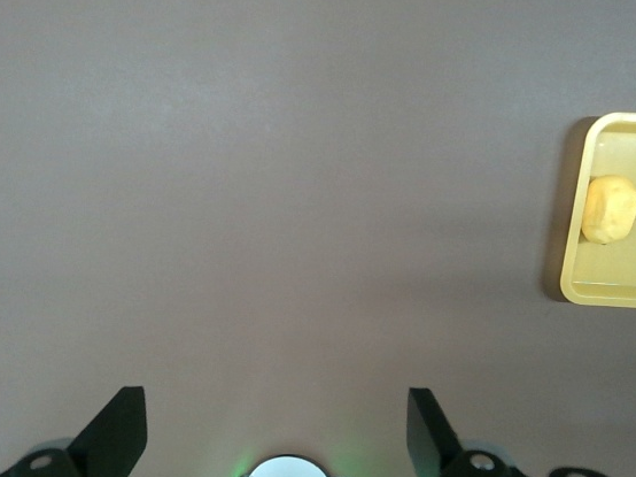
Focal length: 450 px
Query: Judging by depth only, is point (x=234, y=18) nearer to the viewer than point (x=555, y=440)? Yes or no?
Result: yes
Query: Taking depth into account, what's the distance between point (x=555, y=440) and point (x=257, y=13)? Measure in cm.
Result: 75.5cm
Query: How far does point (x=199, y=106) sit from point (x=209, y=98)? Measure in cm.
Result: 1.8cm
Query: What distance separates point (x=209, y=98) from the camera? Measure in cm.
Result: 60.1cm
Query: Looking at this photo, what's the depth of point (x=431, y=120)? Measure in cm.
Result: 60.0cm
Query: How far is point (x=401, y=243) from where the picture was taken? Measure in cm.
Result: 63.3cm
